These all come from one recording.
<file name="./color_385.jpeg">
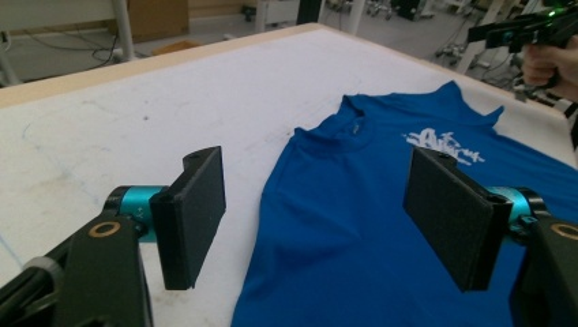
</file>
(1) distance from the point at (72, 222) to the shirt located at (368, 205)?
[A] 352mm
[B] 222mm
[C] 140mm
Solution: [B]
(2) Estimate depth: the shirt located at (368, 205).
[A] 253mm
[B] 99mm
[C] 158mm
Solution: [A]
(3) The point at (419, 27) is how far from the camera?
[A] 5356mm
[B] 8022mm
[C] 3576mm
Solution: [C]
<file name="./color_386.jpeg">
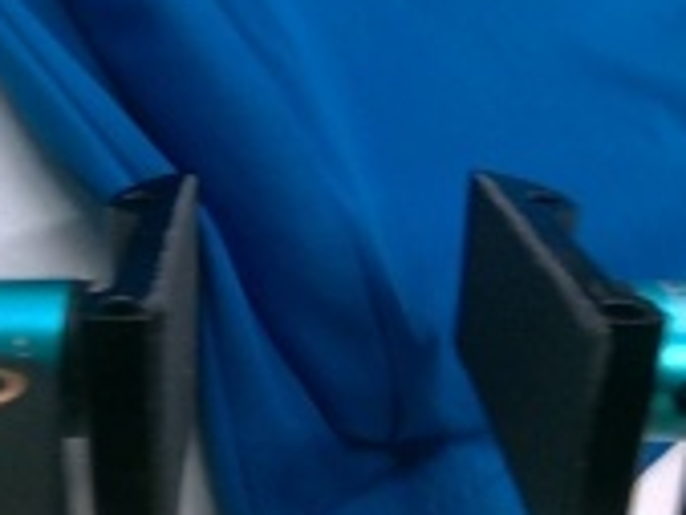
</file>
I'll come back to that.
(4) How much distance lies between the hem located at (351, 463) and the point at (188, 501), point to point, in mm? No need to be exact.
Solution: 20mm
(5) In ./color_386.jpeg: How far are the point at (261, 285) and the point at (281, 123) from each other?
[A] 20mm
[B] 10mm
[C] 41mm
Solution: [A]
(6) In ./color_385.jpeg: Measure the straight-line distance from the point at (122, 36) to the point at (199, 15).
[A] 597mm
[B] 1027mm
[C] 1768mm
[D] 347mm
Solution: [B]
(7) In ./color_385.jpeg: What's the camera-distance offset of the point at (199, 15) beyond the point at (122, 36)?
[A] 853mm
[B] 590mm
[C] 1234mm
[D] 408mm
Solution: [A]
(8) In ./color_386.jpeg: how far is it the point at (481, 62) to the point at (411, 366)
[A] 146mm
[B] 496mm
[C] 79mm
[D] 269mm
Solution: [C]
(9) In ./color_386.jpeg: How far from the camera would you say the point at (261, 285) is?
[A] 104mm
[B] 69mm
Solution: [A]
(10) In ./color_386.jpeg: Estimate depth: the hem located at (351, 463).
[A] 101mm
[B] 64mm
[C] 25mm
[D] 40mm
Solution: [A]
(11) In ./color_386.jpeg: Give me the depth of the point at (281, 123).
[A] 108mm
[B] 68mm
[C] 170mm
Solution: [A]
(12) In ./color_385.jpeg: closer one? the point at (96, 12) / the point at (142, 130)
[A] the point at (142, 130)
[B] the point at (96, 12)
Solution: [A]
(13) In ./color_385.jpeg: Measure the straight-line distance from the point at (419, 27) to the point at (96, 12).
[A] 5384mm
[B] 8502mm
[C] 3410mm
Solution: [C]
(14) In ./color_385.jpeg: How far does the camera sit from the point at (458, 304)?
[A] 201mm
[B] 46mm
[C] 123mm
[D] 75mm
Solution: [A]
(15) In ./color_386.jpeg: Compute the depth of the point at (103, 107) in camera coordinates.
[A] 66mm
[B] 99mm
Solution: [B]
